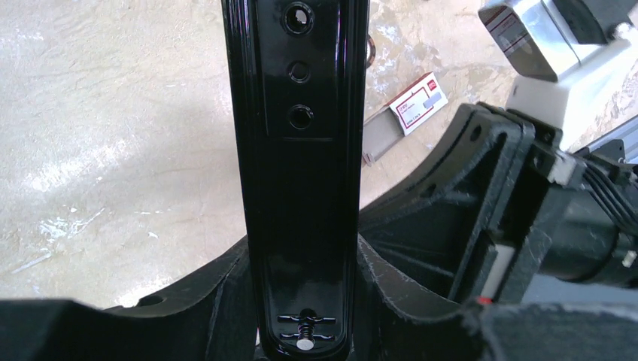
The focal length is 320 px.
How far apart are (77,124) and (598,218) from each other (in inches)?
12.85

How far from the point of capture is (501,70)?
0.40m

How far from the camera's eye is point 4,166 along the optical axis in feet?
0.74

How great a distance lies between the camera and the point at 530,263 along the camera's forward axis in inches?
5.32

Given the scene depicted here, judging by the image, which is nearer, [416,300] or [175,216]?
[416,300]

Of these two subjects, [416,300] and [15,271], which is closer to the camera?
[416,300]

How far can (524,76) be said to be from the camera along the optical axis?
0.15 m

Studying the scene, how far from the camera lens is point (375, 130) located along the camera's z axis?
33.7cm

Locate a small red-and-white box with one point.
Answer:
(417, 101)

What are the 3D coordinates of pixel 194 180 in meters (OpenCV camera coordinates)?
(-0.111, -0.002, 0.276)

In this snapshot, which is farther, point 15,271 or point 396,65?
point 396,65

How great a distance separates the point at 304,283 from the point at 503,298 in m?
0.10

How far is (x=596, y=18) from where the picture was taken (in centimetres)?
11.3

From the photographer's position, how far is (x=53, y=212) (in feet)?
0.79

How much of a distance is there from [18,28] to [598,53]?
333 mm

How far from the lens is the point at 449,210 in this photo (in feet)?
0.50

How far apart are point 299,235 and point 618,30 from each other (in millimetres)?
132

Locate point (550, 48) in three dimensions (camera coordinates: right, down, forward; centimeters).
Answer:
(8.8, -5.2, 12.4)
